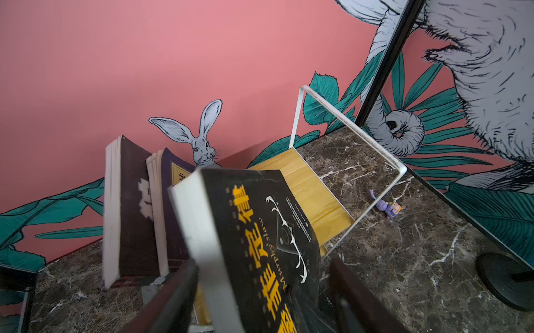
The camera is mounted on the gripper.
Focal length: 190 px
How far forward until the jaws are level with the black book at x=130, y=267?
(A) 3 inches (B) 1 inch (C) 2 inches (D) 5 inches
B
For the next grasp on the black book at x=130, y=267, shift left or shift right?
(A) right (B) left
B
